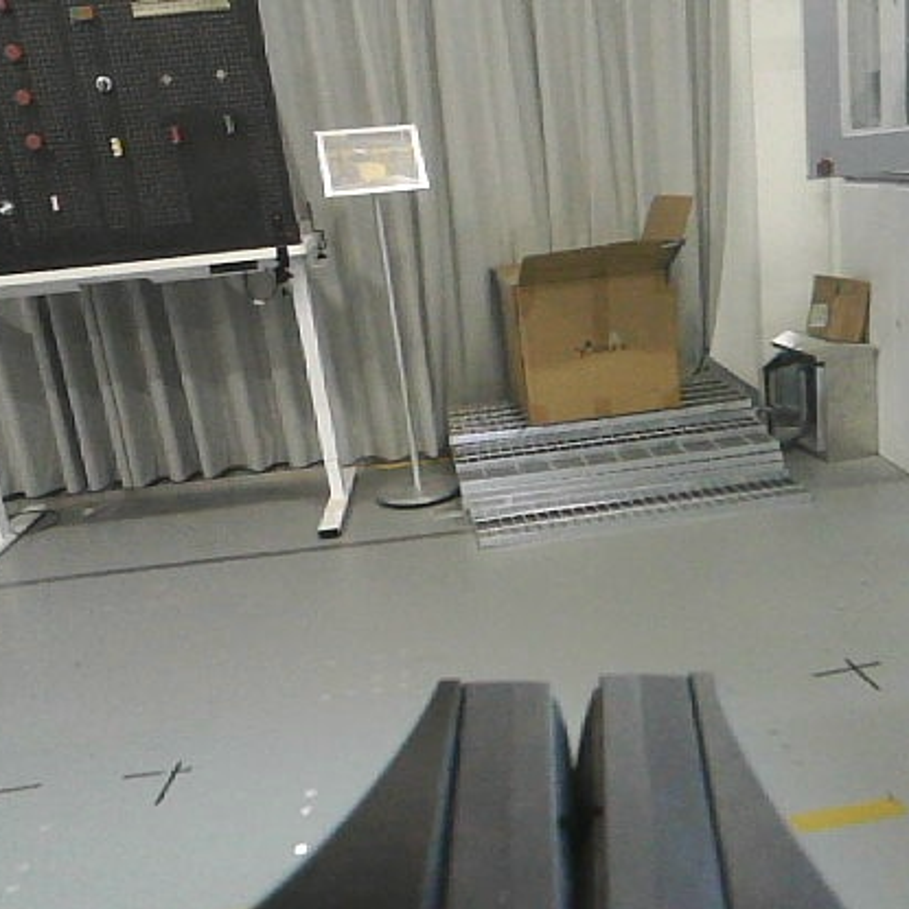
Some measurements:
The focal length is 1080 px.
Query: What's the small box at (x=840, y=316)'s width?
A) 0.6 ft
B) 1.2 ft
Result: A
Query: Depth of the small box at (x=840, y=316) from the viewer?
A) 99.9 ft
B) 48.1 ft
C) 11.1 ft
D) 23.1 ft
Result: C
